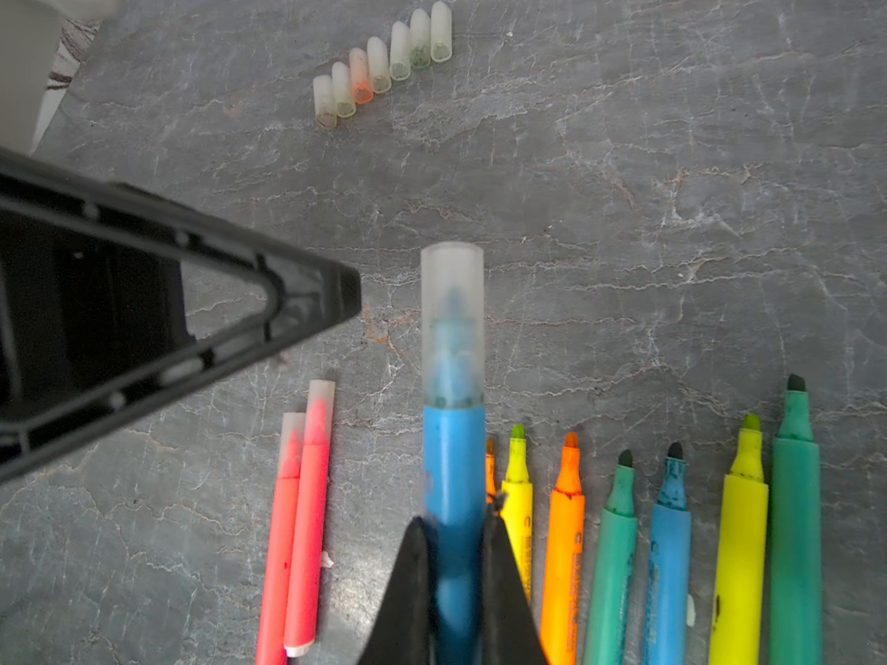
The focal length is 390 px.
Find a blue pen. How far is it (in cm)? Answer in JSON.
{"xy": [452, 266], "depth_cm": 8.9}
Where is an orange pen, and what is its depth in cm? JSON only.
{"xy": [567, 501], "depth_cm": 17.7}
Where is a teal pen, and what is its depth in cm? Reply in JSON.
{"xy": [606, 630], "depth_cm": 16.2}
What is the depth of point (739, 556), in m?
0.155
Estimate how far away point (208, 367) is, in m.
0.087
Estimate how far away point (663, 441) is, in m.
0.183
